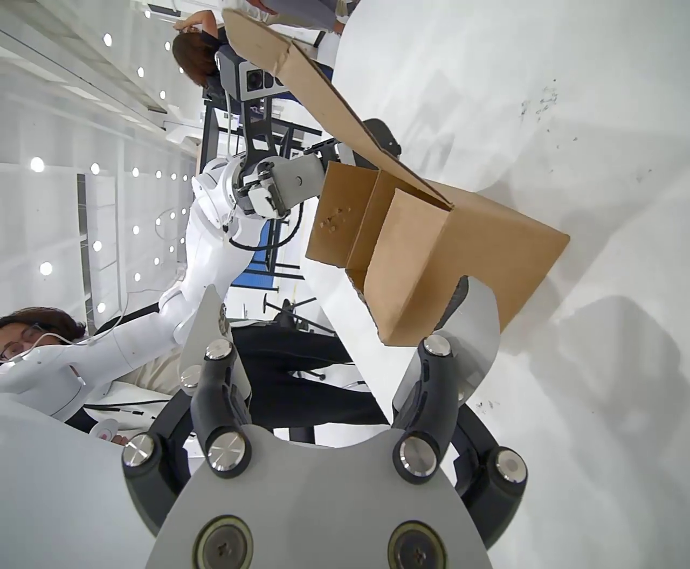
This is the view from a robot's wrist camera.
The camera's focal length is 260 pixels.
[INFO] pixel [406, 493] depth value: 2.0 in
[INFO] greater camera distance (pixel [84, 183], pixel [453, 150]): pixel [84, 183]
[INFO] pixel [137, 415] distance from lens: 27.6 in
[INFO] pixel [315, 389] depth from viewpoint: 38.4 in
[INFO] sensor-to-pixel [568, 275] distance: 4.8 in
[INFO] pixel [534, 344] camera distance: 5.3 in
